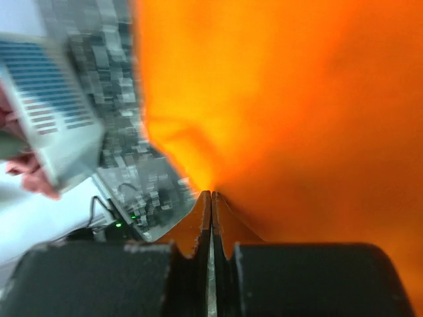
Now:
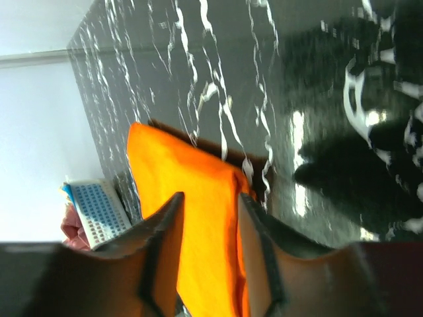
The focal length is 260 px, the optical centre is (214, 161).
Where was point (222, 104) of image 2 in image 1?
out of view
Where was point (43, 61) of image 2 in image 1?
out of view
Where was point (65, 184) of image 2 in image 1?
out of view
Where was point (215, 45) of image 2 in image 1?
out of view
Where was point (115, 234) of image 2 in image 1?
[71, 126]
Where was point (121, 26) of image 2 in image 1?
out of view
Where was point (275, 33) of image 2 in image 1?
out of view
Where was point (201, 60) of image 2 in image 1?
out of view
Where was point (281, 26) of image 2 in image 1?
out of view
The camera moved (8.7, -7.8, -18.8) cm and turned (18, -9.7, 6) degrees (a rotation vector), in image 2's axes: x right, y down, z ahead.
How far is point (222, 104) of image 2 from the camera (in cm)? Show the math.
Match in image 1: out of view, so can't triangulate
Estimated depth ≈ 17.9 cm
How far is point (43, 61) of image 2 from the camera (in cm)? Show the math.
Match in image 1: out of view, so can't triangulate
Estimated depth ≈ 73.1 cm
